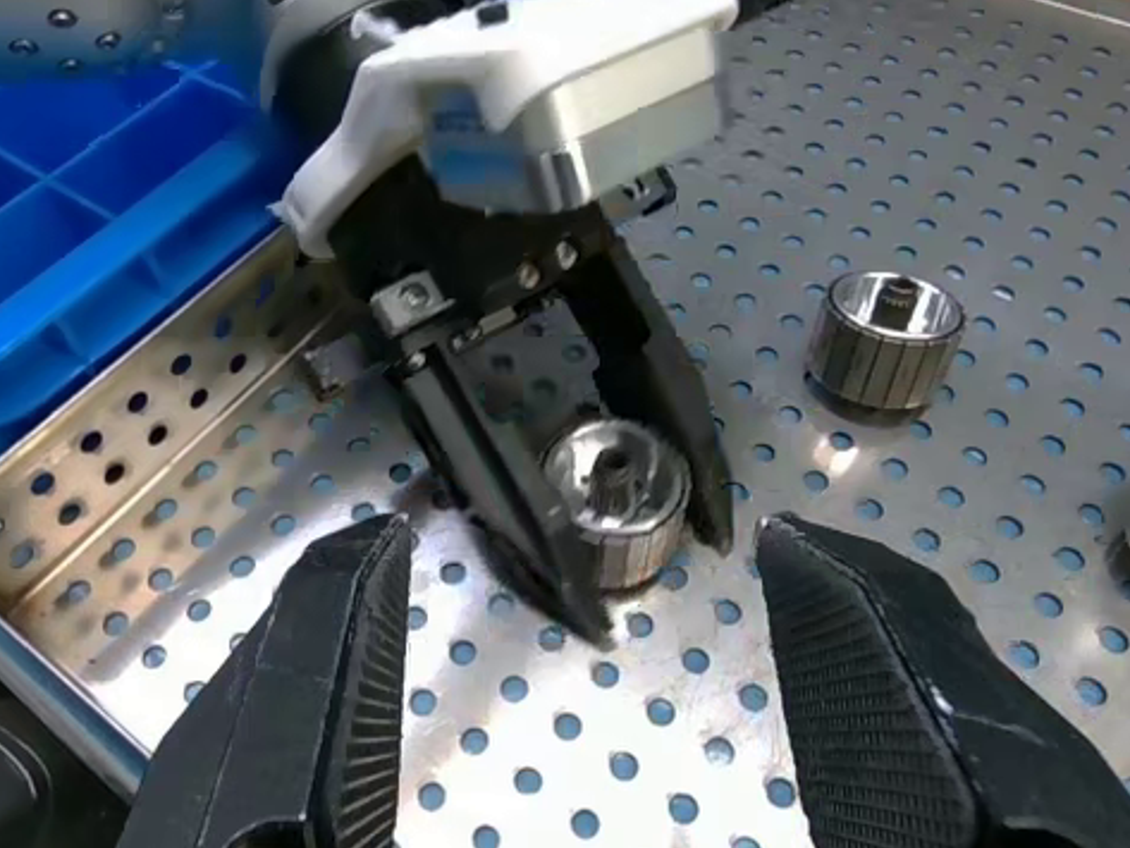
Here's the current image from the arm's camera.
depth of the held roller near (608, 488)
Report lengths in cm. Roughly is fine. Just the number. 23
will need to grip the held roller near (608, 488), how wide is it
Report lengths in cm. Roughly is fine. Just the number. 3
